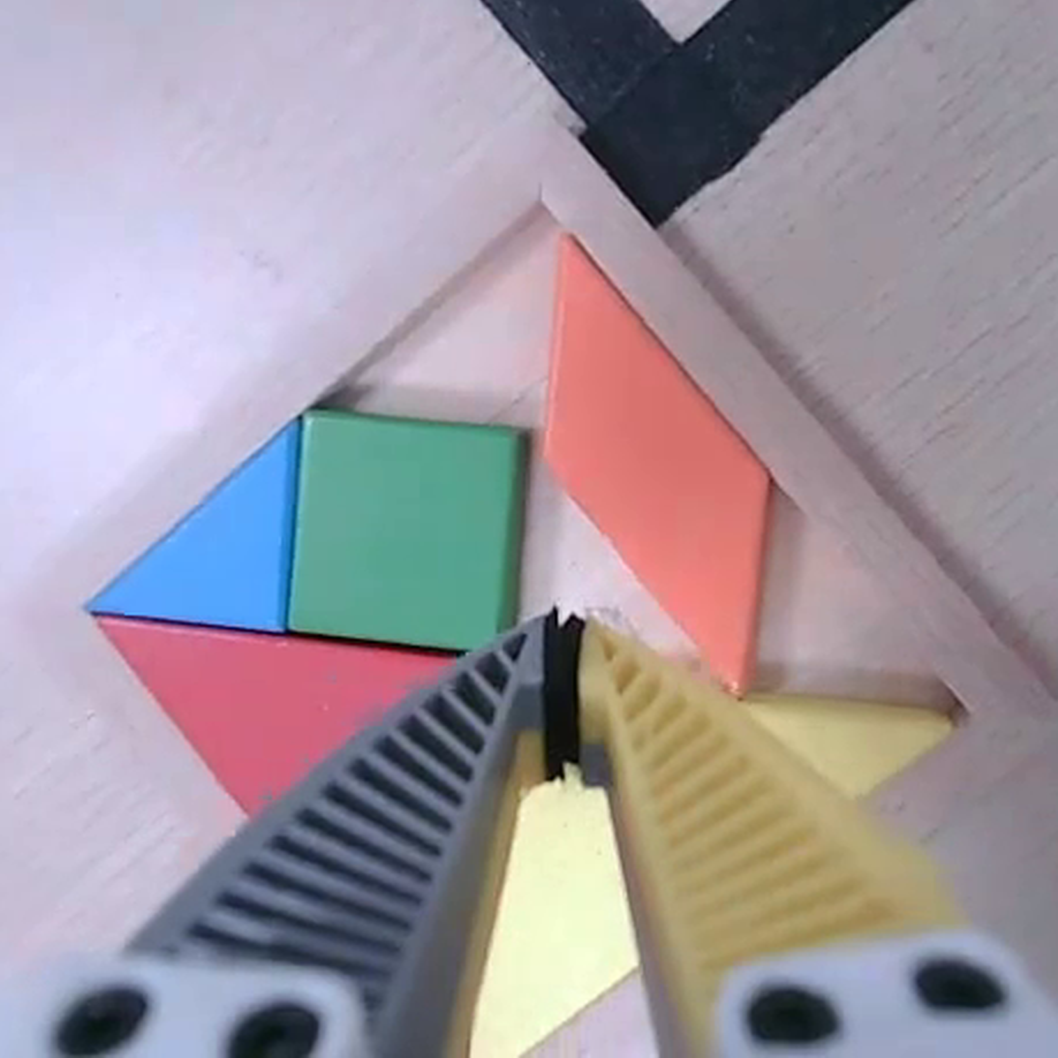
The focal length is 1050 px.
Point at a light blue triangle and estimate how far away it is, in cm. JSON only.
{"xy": [217, 558], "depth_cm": 17.0}
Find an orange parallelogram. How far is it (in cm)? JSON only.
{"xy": [653, 494], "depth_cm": 16.2}
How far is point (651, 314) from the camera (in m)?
0.166
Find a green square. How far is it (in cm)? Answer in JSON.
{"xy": [411, 529], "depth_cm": 16.6}
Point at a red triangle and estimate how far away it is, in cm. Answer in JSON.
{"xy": [270, 701], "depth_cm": 17.1}
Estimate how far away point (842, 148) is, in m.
0.162
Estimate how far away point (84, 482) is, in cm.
18.1
